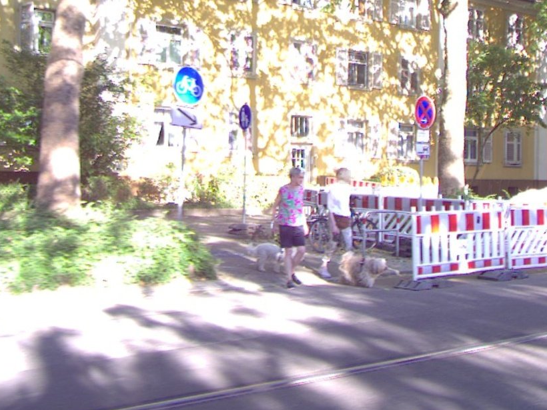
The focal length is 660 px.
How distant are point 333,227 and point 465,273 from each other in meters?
2.08

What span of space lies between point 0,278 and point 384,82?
2414cm

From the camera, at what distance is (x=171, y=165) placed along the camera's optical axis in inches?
835

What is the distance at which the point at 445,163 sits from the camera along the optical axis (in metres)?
15.2

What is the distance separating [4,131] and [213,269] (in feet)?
35.4

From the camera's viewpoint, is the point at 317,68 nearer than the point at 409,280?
No

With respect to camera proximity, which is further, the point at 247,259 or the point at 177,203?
the point at 177,203

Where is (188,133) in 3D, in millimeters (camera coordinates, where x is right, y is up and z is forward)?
(-3162, 2566, 24081)

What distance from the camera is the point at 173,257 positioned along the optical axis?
9.29 m

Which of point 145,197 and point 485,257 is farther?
point 145,197

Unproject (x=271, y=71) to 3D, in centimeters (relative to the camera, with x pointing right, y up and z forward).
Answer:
(-9, 515, 2611)

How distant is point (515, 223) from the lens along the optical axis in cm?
1084

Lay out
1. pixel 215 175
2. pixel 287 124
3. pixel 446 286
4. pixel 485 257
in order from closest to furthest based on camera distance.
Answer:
1. pixel 446 286
2. pixel 485 257
3. pixel 215 175
4. pixel 287 124

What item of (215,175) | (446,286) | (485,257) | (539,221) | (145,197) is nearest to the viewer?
(446,286)

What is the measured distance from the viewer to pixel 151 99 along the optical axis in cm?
2334

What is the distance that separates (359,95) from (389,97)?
1787 mm

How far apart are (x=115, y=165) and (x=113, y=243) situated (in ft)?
46.0

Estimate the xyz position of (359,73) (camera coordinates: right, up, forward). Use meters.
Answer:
(3.75, 5.59, 29.14)

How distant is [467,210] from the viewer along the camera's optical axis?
10236mm

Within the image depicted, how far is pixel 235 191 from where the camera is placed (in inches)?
849

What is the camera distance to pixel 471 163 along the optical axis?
33454 mm

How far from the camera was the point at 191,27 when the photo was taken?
23.9m

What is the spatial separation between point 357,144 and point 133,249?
2122 centimetres
